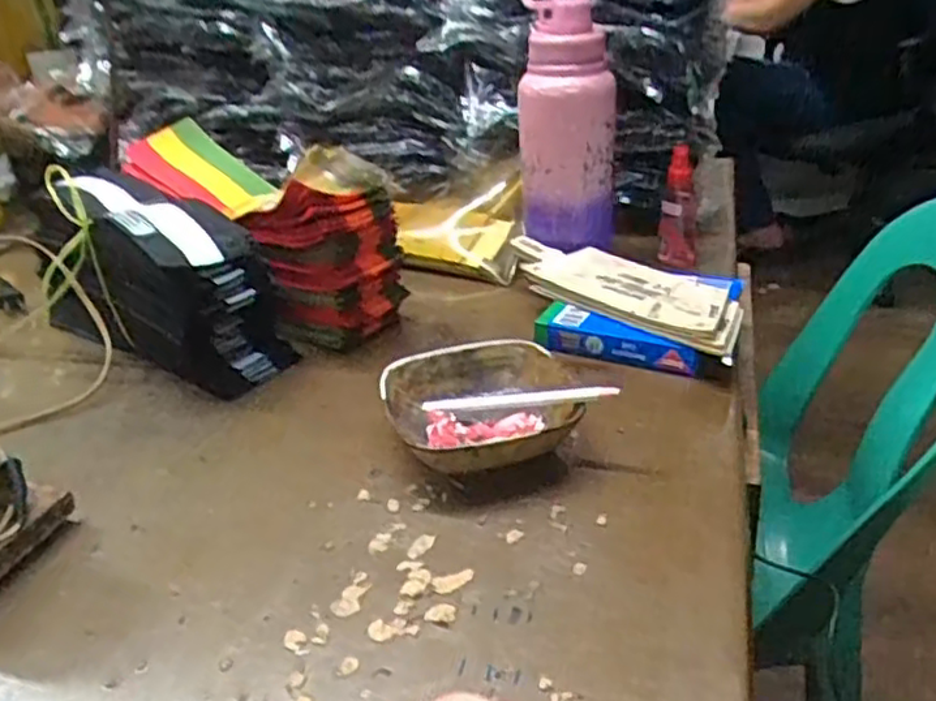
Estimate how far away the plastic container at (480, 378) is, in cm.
55.3
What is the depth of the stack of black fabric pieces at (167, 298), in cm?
68.8
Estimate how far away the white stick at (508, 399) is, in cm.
54.4
